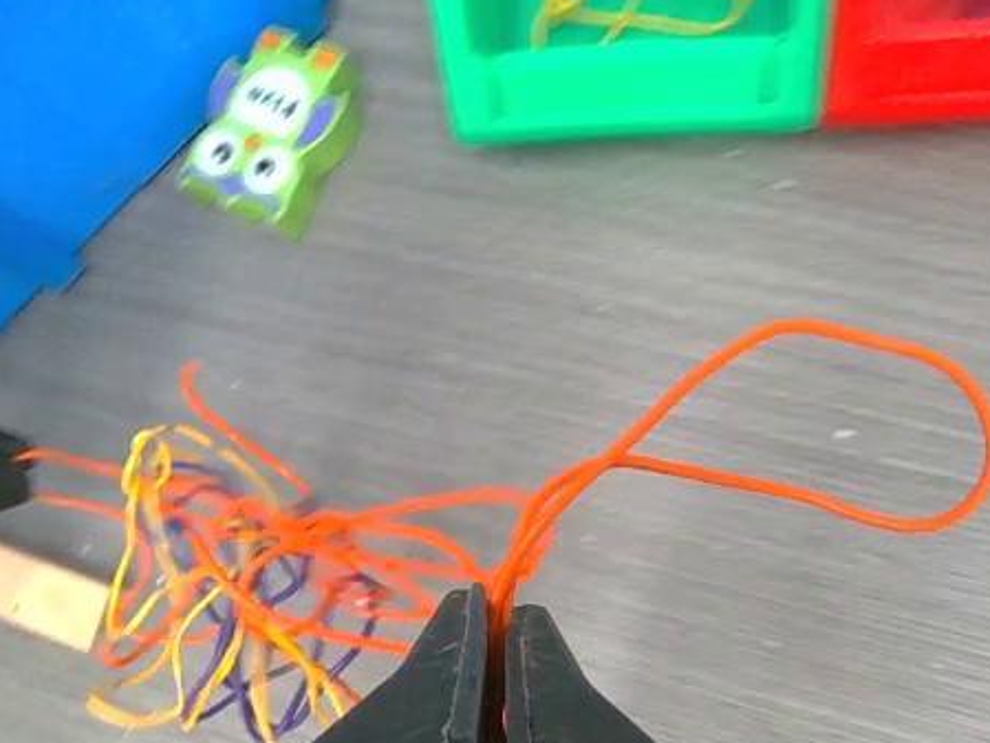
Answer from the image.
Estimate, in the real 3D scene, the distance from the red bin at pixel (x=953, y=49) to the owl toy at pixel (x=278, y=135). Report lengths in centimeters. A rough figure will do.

23

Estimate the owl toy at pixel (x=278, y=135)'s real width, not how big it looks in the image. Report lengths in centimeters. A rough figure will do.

5

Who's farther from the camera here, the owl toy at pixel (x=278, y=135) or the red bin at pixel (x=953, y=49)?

owl toy

